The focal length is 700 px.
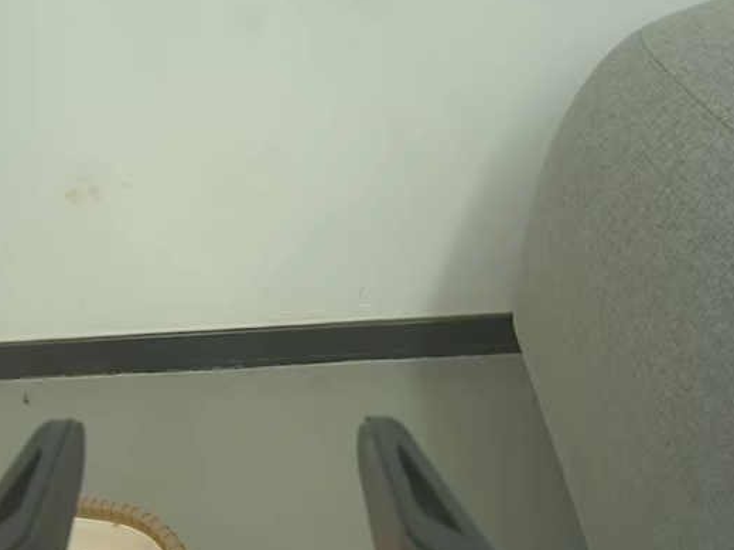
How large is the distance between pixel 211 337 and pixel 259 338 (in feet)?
0.159

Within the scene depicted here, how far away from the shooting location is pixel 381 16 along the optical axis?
20.81 inches

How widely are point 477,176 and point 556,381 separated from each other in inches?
7.85

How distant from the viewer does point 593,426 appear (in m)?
0.394

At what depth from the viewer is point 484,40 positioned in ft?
1.769

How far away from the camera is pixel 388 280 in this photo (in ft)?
2.131

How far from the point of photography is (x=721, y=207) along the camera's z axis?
0.319 metres

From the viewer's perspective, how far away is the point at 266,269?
643 millimetres

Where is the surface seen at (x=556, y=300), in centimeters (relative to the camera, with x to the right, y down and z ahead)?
(11.8, 1.8, 47.2)

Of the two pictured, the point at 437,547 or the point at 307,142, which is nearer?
the point at 437,547

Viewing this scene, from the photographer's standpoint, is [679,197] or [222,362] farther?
[222,362]

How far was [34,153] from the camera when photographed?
0.575 meters

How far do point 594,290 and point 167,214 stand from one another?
1.184ft

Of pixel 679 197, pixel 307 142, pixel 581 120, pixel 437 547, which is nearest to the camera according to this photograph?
pixel 437 547

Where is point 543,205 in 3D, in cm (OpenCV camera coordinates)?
(11.7, -4.4, 51.6)

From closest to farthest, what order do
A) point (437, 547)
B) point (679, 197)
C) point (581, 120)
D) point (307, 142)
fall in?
1. point (437, 547)
2. point (679, 197)
3. point (581, 120)
4. point (307, 142)

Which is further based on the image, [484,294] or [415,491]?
[484,294]

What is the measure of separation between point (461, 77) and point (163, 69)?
21.8cm

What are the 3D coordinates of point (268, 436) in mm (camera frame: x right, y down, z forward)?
(-88, 145, 621)

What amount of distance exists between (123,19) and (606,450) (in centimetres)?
43.1

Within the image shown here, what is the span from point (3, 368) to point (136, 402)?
0.163 metres

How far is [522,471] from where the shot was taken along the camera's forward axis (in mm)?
577

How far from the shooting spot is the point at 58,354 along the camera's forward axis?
687mm
